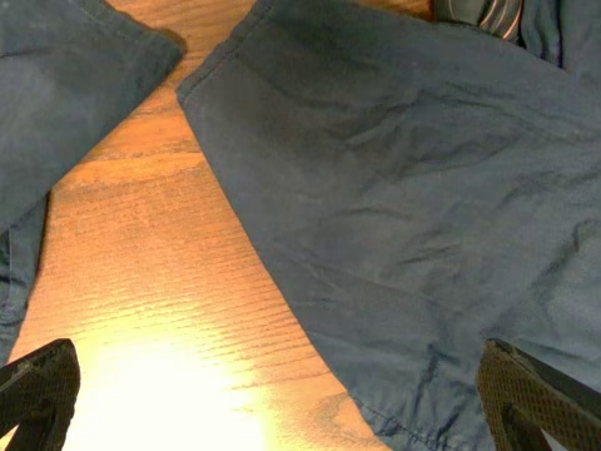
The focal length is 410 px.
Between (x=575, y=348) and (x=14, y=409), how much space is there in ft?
1.126

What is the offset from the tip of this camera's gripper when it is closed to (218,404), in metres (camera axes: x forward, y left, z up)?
(0.198, 0.054, -0.096)

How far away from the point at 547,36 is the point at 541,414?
31.2 cm

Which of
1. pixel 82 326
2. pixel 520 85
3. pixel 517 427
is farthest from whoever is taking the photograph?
pixel 520 85

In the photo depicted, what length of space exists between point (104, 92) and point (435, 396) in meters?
0.328

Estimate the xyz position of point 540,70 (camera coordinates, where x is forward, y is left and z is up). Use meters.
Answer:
(0.305, -0.175, 0.113)

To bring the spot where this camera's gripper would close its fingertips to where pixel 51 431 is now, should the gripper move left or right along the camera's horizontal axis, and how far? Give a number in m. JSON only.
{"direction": "left", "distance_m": 0.046}

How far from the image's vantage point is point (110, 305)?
0.935 ft

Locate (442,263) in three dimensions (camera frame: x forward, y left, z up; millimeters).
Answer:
(305, -104, -28)

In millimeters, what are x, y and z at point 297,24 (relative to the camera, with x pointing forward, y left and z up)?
(308, 3, 153)

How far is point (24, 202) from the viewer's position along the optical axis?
0.918 ft

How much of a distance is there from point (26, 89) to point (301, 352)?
11.05 inches

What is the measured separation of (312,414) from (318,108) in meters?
0.227

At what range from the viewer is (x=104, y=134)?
0.290 m

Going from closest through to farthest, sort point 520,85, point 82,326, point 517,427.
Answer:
point 517,427 < point 82,326 < point 520,85

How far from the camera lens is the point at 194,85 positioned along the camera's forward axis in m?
0.302

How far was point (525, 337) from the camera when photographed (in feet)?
0.987

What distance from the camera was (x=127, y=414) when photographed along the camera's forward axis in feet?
0.928

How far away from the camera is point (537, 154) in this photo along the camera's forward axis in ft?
1.009

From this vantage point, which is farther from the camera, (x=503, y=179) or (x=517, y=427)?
(x=503, y=179)

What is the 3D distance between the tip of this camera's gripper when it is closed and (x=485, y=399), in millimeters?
49

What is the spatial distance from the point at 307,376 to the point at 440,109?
0.724 feet

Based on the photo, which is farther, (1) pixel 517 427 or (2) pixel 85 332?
(2) pixel 85 332

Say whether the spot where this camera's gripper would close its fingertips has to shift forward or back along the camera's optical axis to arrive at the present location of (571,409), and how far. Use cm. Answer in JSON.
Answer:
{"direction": "back", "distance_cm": 2.4}

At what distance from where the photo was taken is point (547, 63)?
30.5 cm

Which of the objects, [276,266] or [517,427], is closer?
[517,427]

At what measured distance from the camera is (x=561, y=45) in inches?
11.96
